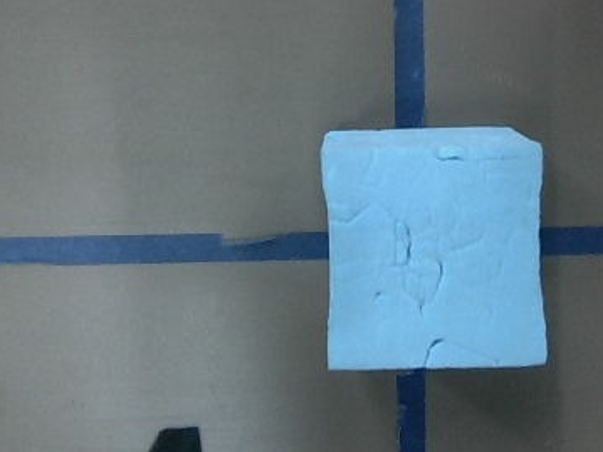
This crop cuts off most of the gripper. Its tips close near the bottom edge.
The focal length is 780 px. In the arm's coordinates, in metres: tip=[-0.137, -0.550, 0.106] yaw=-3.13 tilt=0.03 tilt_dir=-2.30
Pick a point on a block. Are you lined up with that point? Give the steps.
Block: at (434, 207)
Where the gripper would land: (418, 359)
Offset right in the picture ≈ 0.005 m
Offset up in the picture ≈ 0.041 m
Picture right, in the arm's axes = (cos(yaw), sin(yaw)) = (cos(-3.13), sin(-3.13)) = (-1.000, -0.012)
Picture up, in the arm's axes = (-sin(yaw), cos(yaw)) = (0.012, -1.000)
Move = offset right × picture right + offset up × picture up = 0.005 × (-1.000, -0.012) + 0.041 × (0.012, -1.000) = (-0.005, -0.041) m
Goal = tip + move = (-0.137, -0.550) + (-0.005, -0.041) = (-0.142, -0.591) m
Length of the move = √((-0.005)² + (-0.041)²) = 0.041 m
Lined up (within 0.02 m)? 0.041 ≥ 0.02, so no
